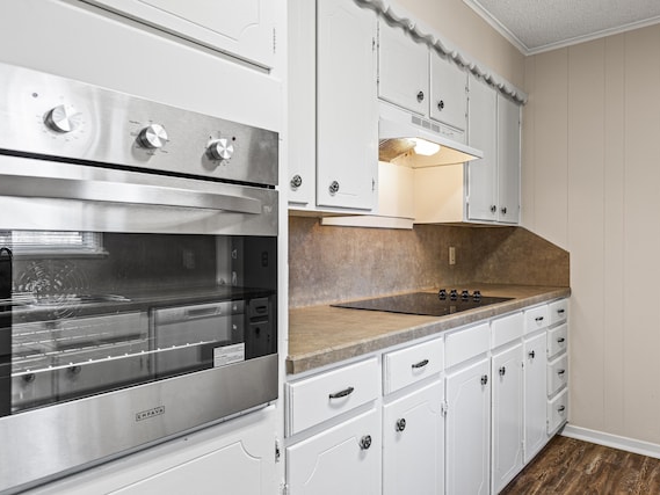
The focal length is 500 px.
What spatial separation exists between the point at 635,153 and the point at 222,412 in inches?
118

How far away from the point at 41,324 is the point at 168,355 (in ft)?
0.85

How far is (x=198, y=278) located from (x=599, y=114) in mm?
3021

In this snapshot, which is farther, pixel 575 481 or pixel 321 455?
pixel 575 481

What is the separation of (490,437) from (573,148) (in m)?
2.00

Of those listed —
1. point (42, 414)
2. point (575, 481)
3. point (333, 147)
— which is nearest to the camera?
point (42, 414)

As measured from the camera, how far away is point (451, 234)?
3.43m

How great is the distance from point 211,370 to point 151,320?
0.18 metres

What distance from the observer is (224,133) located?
111 cm

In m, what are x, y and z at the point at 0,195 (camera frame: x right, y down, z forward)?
(-0.51, -0.08, 0.79)

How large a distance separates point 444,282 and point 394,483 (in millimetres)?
1866

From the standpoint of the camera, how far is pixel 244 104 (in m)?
1.18

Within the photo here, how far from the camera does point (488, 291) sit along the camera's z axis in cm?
309

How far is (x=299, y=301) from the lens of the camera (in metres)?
2.25

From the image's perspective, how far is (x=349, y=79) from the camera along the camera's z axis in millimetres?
1942

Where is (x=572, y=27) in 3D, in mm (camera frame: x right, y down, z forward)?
(1492, -1356, 3058)

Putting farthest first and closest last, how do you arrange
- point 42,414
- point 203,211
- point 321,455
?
point 321,455, point 203,211, point 42,414

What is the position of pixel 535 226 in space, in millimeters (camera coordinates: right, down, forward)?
(1410, -143, 3418)

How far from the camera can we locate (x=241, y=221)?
45.4 inches

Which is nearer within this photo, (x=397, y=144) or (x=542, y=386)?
(x=397, y=144)

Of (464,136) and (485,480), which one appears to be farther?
(464,136)

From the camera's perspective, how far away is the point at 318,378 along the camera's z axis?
1.38 meters

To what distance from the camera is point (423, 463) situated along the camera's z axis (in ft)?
5.96
